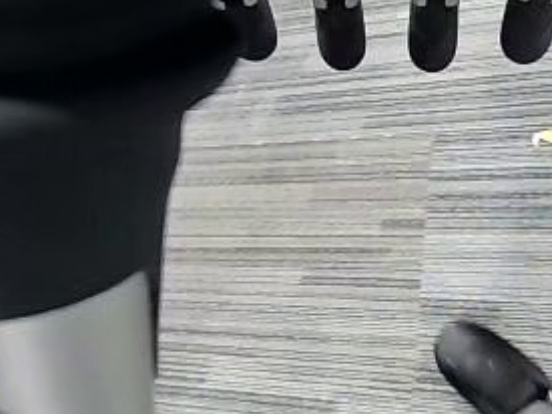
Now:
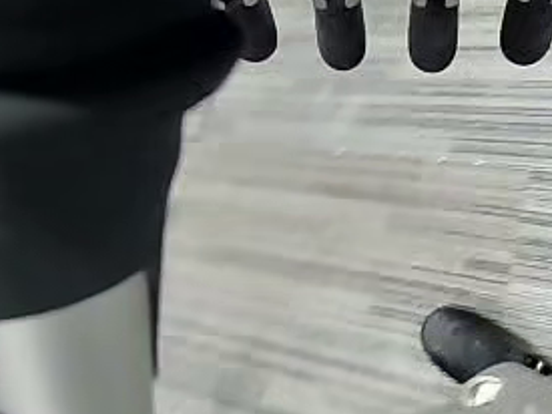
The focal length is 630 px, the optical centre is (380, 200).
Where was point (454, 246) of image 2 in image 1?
[373, 210]
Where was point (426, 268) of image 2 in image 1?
[350, 234]
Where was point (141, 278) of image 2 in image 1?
on the gripper
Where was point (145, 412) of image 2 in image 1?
on the gripper
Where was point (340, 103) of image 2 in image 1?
[257, 99]
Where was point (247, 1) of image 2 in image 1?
on the gripper
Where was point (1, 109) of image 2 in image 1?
on the gripper
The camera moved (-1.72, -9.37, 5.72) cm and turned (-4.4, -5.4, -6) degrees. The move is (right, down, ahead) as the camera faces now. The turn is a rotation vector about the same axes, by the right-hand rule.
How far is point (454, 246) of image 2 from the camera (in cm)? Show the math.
Match in image 1: (373, 210)
Lens distortion: small
Corrected for the turn = (373, 210) rotated by (4.4, 5.4, 6) degrees = (434, 164)
Parallax in y = 164 − 246 = -82 px
Pixels from centre = 164 − 200 = -36 px
Depth = (focal length × move down − pixels from centre × move ahead) / parallax = (630 × (-9.37) − (-36) × 5.72) / (-82) = (-5903.1 − (-205.92)) / (-82) = -5697.18 / (-82) = 69.5 cm
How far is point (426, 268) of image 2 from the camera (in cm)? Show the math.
Match in image 1: (350, 234)
Lens distortion: small
Corrected for the turn = (350, 234) rotated by (4.4, 5.4, 6) degrees = (408, 185)
Parallax in y = 185 − 268 = -83 px
Pixels from centre = 185 − 200 = -15 px
Depth = (focal length × move down − pixels from centre × move ahead) / parallax = (630 × (-9.37) − (-15) × 5.72) / (-83) = (-5903.1 − (-85.8)) / (-83) = -5817.3 / (-83) = 70.1 cm
